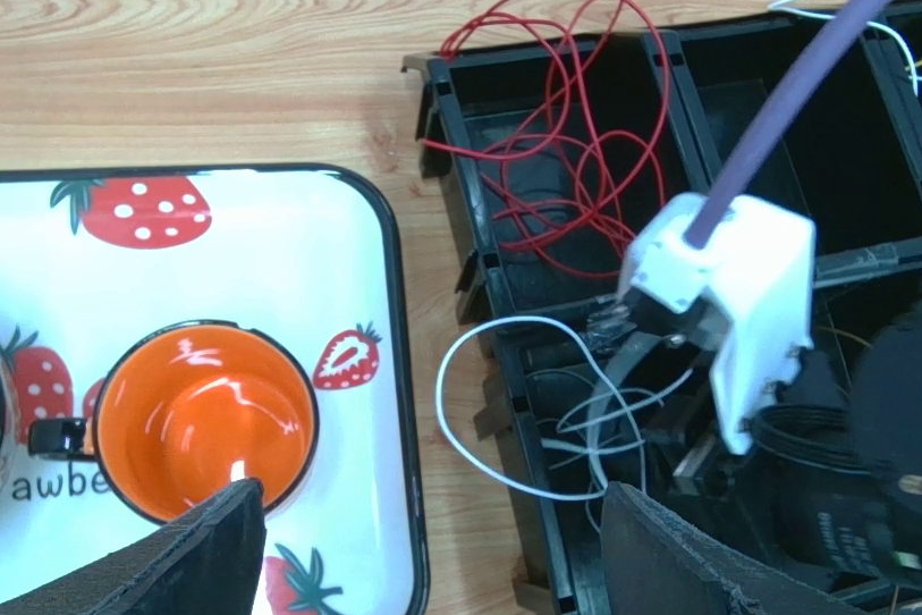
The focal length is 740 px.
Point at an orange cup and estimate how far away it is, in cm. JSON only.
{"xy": [206, 416], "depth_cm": 37.0}
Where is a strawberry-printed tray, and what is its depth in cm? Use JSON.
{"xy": [81, 258], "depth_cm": 38.8}
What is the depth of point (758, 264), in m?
0.215
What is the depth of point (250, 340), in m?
0.311
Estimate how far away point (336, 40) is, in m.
0.432
